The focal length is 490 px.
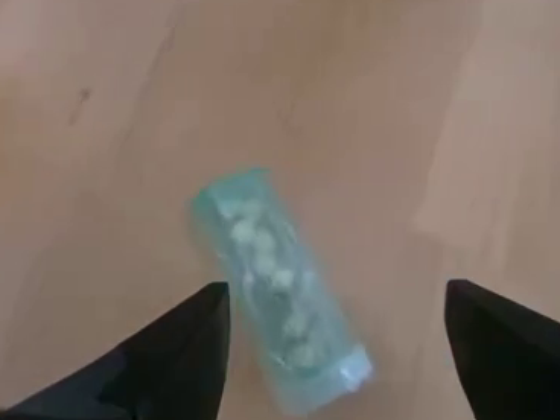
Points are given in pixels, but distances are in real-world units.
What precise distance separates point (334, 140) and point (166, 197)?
55 millimetres

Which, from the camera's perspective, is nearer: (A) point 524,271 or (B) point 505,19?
(A) point 524,271

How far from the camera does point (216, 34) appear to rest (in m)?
0.16

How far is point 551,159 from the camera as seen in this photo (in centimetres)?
16.9

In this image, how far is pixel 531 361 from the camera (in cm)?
7.2

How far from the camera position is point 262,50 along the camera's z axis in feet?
0.52

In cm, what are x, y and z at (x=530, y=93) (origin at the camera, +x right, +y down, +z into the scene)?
(8.9, -4.2, 17.4)

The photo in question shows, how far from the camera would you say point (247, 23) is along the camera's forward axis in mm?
161

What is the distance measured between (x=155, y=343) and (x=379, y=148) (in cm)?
10.4

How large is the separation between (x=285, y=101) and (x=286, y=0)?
0.119 feet

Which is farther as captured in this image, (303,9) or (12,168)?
(303,9)

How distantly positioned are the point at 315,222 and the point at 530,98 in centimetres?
9.3

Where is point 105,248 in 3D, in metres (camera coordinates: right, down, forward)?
(-0.048, 0.011, 0.138)

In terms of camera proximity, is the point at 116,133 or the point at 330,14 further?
the point at 330,14

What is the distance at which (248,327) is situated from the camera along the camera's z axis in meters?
0.13

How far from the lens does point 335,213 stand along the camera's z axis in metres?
0.15

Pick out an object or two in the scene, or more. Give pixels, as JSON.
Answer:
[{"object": "bottle", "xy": [280, 311]}]

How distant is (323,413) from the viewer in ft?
0.45
